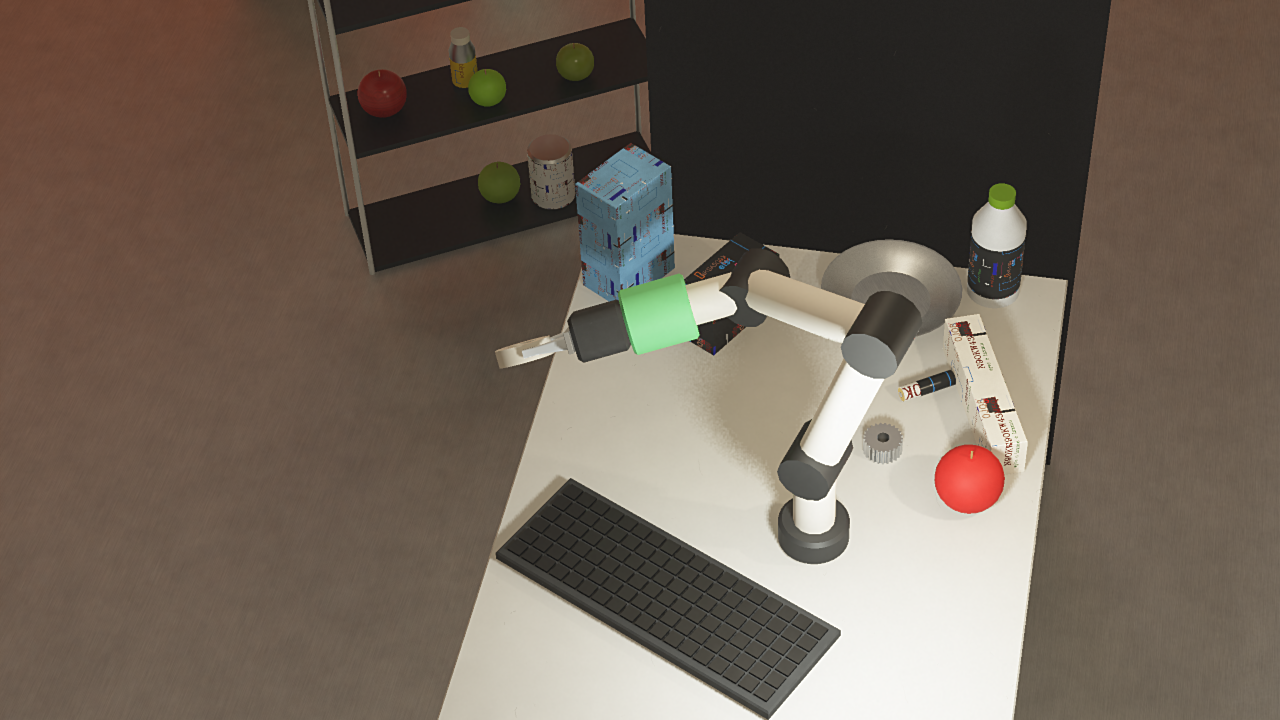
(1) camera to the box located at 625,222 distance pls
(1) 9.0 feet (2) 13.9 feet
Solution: 1
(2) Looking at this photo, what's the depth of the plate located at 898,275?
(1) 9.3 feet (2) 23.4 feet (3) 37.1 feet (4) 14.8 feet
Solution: 1
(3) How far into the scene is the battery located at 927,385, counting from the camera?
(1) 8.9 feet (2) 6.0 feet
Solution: 1
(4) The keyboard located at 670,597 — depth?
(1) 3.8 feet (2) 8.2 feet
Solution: 2
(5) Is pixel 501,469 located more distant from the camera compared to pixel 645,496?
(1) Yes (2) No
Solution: 1
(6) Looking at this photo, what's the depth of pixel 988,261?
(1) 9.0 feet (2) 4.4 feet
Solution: 1
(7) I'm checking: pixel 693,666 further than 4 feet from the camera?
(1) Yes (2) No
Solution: 1
